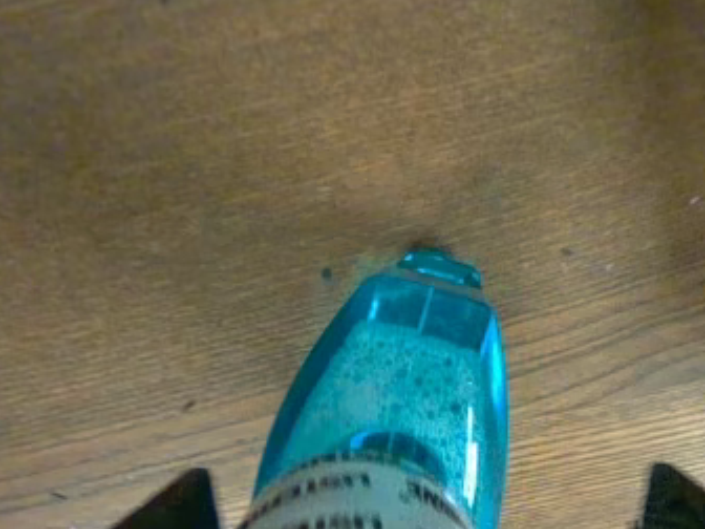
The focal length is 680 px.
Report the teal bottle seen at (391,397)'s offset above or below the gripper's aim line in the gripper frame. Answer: Up 1.4 cm.
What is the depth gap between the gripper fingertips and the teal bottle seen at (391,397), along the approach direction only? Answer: 0.5 cm.
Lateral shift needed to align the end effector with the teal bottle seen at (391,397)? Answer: Left 0.5 cm.
